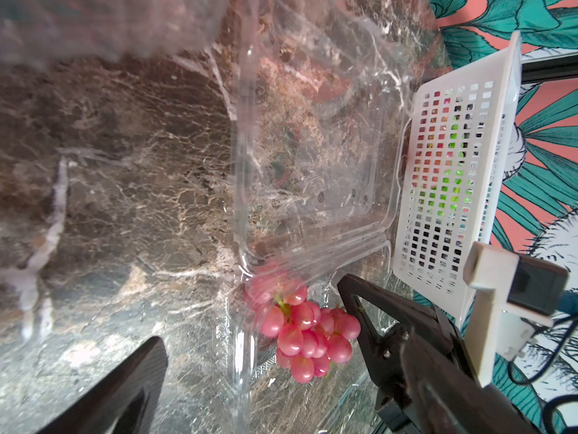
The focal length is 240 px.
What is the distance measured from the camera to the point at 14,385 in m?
0.10

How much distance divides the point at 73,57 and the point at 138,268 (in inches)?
3.51

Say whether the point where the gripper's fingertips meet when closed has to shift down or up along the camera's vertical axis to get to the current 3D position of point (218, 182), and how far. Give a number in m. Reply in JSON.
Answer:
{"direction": "up", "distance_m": 0.068}

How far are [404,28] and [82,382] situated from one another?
423 millimetres

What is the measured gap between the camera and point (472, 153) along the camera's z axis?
291mm

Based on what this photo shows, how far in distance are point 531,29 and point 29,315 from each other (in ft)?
2.32

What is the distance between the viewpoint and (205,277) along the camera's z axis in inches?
6.03

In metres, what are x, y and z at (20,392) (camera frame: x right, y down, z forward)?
(-0.110, 0.067, 0.098)

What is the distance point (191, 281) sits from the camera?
0.481 feet

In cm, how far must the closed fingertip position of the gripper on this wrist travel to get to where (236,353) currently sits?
10.8

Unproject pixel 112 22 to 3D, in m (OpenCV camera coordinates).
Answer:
(-0.074, -0.076, 0.097)

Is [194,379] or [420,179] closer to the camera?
[194,379]

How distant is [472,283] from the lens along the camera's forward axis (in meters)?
0.17

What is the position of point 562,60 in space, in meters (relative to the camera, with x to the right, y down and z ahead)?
(0.517, -0.278, 0.469)

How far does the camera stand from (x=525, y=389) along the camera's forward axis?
50.5cm

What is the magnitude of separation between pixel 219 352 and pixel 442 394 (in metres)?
0.14

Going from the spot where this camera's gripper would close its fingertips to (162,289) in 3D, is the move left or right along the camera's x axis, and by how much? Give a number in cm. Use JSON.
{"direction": "left", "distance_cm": 6.8}

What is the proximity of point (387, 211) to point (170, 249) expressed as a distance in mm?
312

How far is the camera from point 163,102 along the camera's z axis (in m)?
0.12

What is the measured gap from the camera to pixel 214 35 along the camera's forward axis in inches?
5.12

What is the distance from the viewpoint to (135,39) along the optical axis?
0.10 meters

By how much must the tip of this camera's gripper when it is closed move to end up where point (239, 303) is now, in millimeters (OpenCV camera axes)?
(-34, 11, 82)

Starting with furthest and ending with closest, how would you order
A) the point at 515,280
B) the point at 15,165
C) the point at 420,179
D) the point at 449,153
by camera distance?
the point at 420,179 → the point at 449,153 → the point at 515,280 → the point at 15,165

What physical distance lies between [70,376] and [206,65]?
6.18 inches

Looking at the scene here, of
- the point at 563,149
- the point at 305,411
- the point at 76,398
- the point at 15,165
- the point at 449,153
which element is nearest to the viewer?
the point at 15,165

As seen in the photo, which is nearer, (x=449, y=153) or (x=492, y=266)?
(x=492, y=266)

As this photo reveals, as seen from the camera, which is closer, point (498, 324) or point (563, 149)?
point (498, 324)
